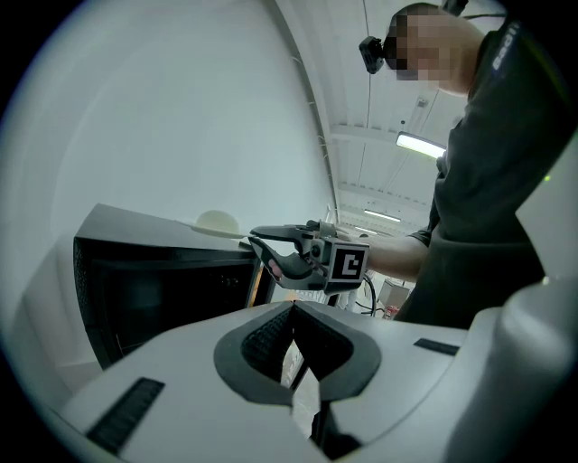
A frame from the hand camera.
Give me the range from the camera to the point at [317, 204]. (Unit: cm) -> 266.3 cm
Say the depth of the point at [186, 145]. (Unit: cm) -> 48.6 cm
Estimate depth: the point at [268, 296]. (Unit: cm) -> 33.3 cm
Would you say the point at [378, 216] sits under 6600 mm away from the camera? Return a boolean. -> true
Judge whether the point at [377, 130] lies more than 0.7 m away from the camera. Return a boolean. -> true
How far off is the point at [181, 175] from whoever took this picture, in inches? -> 20.5 in
